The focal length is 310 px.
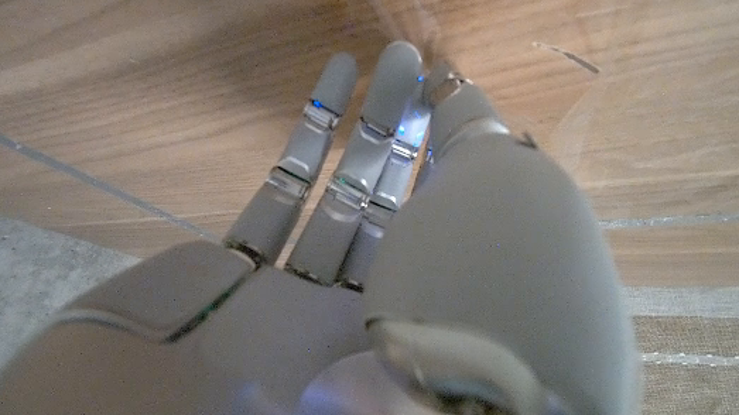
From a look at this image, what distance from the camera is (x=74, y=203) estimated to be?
337 mm

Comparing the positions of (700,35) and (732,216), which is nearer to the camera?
(700,35)

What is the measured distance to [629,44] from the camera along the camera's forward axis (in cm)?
12.7

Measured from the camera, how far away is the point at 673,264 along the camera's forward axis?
377 mm

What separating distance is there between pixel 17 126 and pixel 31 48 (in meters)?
0.10

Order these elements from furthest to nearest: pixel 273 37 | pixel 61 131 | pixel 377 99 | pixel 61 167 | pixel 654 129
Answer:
pixel 61 167
pixel 61 131
pixel 654 129
pixel 273 37
pixel 377 99

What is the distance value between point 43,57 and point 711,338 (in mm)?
717

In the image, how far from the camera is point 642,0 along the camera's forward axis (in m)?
0.11

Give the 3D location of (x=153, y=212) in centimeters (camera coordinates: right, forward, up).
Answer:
(-22.8, 34.4, -0.5)

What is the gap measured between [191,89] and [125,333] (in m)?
0.15

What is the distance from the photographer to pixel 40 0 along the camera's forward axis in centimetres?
13.6

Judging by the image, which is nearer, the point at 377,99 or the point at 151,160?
the point at 377,99

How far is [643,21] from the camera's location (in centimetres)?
11.8

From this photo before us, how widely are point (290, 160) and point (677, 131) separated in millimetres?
211

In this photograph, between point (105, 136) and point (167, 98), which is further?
point (105, 136)

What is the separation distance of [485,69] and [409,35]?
4.1 cm

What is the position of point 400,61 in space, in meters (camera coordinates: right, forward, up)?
(0.012, 0.121, 0.052)

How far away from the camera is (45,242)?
43.4cm

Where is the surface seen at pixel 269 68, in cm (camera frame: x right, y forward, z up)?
(-4.8, 15.6, 6.2)

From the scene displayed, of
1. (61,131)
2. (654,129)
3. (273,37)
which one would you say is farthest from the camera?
(61,131)

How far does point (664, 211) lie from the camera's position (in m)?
0.25

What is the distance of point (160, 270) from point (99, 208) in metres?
0.36

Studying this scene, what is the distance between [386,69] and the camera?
0.394ft
